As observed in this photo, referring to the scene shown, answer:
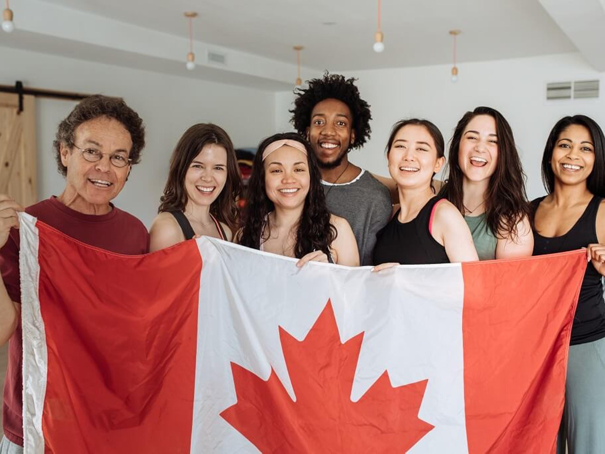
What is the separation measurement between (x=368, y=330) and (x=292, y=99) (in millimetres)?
7942

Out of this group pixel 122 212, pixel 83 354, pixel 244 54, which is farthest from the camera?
pixel 244 54

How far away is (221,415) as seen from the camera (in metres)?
1.74

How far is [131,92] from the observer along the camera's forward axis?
6.92 metres

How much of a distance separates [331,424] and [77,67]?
581 cm

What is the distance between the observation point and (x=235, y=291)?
1.80m

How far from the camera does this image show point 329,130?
8.31 feet

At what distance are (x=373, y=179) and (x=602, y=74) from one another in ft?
19.3

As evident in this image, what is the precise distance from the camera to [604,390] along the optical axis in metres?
1.78

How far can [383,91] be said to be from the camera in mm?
8386

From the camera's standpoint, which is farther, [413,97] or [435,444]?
[413,97]

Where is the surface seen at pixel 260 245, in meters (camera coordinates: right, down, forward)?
(-0.16, 0.07, 2.10)

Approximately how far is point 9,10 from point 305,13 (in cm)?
254

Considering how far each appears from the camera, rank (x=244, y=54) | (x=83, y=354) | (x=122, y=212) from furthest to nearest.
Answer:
(x=244, y=54)
(x=122, y=212)
(x=83, y=354)

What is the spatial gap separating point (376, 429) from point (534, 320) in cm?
60

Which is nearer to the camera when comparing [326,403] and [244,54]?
[326,403]

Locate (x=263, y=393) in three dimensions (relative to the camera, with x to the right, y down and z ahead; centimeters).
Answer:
(-13, 53, 174)

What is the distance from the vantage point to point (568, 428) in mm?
1829

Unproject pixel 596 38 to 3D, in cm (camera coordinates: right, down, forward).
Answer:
(270, -173, 499)

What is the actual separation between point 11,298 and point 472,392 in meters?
1.38

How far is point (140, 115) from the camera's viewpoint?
6.98m

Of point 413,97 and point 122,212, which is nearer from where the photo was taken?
point 122,212

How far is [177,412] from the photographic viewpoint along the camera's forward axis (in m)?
1.70
